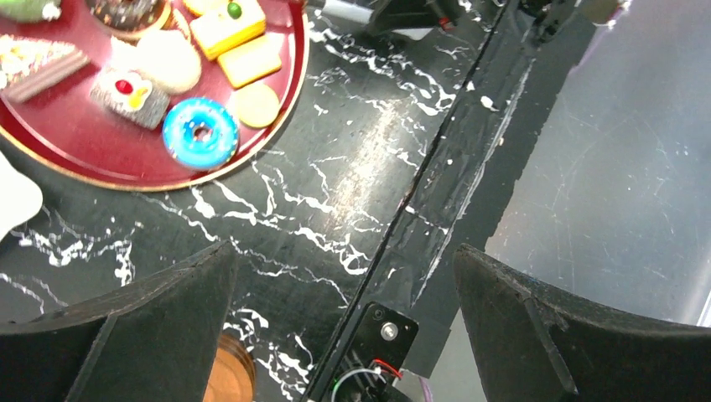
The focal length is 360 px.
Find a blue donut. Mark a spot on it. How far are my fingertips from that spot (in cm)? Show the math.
Where the fingertips would meet: pixel (343, 247), depth ≈ 14.9 cm
Blue donut: pixel (200, 133), depth ≈ 34.3 cm
Forward = object depth − fingertip depth = 34.3 − 14.9 = 19.4 cm
Right of the fingertips ≈ -13.8 cm
Down from the fingertips ≈ -8.5 cm
Distance = √(forward² + right² + down²) = √(19.4² + (-13.8)² + (-8.5)²) = 25.3 cm
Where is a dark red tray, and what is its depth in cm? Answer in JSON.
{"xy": [90, 144], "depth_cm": 33.9}
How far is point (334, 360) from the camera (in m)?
0.408
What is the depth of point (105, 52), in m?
0.342
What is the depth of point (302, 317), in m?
0.396
